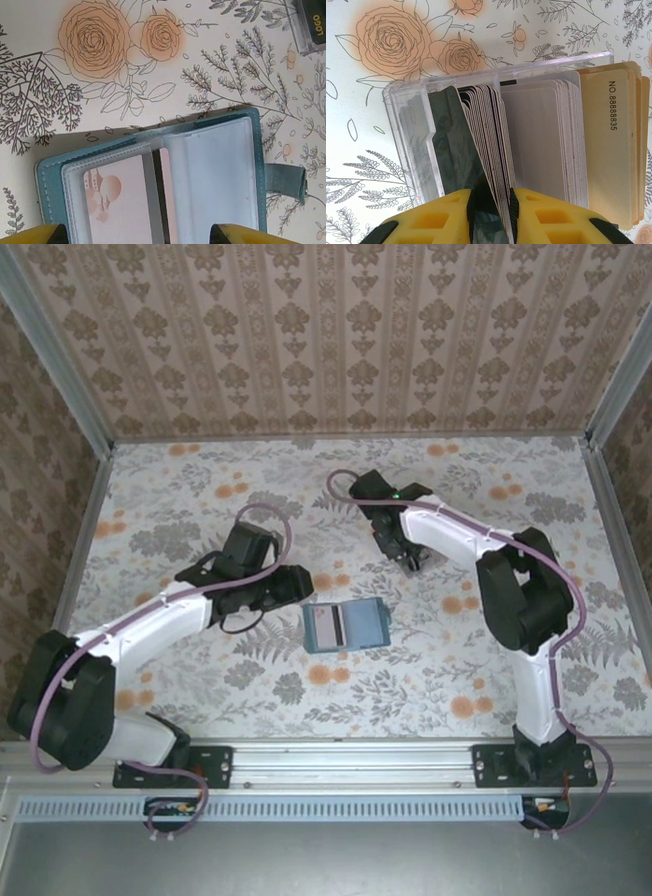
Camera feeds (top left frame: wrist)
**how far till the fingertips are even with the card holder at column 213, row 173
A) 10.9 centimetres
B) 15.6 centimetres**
A

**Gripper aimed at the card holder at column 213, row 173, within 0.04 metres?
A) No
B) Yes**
A

